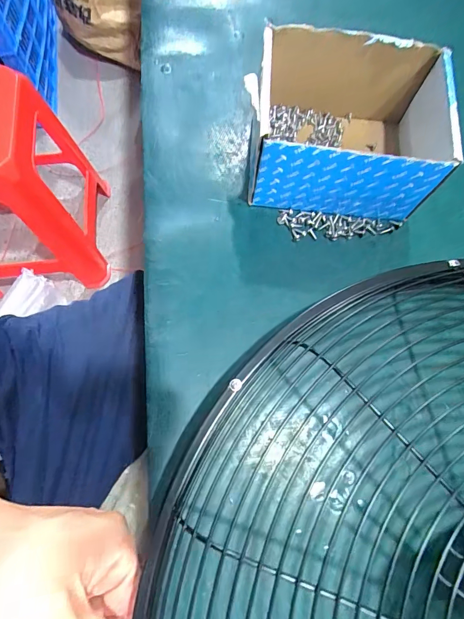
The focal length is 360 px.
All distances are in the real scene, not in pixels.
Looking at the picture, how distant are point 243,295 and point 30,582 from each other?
0.658ft

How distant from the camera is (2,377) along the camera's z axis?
363mm

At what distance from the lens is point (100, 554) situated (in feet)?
0.64

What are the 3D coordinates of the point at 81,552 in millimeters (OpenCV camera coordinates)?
(-78, 126, 191)

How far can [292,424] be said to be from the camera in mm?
249

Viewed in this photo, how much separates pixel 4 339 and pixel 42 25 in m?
1.26

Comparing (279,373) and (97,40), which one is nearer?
(279,373)

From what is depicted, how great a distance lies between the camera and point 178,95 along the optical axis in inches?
12.72

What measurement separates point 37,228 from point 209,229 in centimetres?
66.8

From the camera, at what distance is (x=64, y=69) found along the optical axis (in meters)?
1.26

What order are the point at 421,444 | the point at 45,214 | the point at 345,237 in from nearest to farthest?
the point at 421,444
the point at 345,237
the point at 45,214

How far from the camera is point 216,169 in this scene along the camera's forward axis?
0.31 meters

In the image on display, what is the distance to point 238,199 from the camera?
0.965 ft

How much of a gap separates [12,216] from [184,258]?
3.396 feet

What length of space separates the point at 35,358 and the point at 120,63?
3.983 ft

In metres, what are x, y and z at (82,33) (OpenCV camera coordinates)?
(-0.493, -0.909, 1.170)

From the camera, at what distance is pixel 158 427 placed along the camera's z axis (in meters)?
0.24

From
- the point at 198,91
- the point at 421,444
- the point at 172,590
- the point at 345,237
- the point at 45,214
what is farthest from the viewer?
the point at 45,214

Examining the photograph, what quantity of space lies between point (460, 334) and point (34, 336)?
407 millimetres

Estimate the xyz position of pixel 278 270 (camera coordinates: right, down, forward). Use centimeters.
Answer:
(3.6, -3.1, 28.0)

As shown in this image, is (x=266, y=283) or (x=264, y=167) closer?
(x=264, y=167)

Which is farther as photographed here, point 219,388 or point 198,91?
point 198,91

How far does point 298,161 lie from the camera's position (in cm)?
23.8
